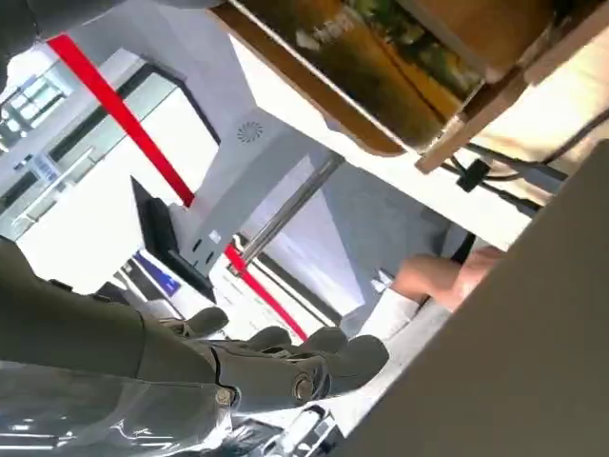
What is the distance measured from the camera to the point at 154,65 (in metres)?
3.494

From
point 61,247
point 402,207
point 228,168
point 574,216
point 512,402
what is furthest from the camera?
point 61,247

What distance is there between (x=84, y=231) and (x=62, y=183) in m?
0.428

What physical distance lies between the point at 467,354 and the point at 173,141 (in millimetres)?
3663

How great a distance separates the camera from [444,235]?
2285mm

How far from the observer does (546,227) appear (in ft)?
0.630

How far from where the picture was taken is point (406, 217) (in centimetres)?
244.1

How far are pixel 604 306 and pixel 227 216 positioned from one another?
4.255 feet

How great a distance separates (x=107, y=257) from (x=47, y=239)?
0.604 meters

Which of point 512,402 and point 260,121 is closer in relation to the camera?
point 512,402

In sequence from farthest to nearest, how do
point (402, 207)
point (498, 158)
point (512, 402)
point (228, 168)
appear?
1. point (402, 207)
2. point (228, 168)
3. point (498, 158)
4. point (512, 402)

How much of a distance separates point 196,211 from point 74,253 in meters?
2.473

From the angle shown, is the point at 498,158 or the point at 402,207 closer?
the point at 498,158

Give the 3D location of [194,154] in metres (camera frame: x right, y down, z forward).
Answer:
(-1.026, -0.686, 3.777)

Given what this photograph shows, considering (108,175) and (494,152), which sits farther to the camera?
(108,175)

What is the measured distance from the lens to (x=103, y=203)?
3.240 meters

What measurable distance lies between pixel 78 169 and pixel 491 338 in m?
3.479

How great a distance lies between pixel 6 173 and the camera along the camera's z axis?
328.2cm

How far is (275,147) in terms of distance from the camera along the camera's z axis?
4.732 ft

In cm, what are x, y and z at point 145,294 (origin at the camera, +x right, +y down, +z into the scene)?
(-312.0, 129.7, 782.5)

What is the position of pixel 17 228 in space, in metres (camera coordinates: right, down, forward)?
(-2.154, -0.003, 2.916)

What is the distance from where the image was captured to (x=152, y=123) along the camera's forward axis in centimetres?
326.1

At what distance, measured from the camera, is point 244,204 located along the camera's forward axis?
144.4 cm
